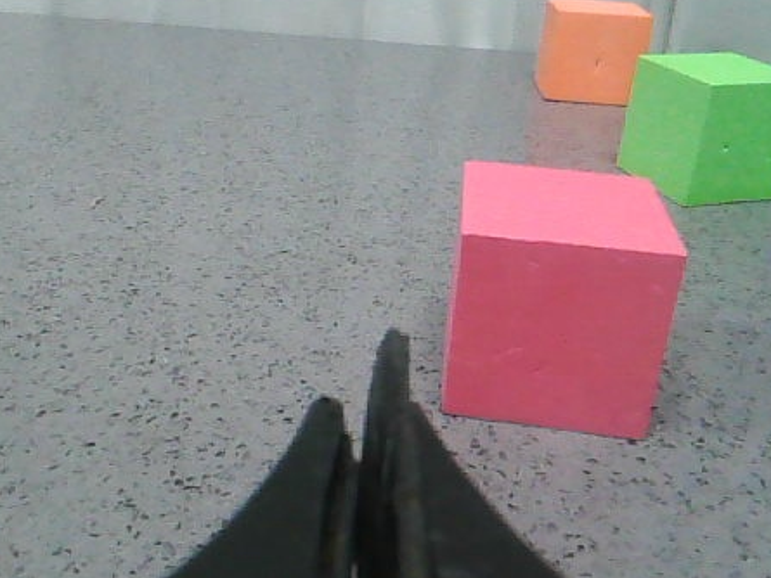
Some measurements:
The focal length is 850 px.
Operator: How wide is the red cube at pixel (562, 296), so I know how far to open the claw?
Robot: about 6.0 cm
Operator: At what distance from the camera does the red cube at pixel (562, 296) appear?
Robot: about 23.4 cm
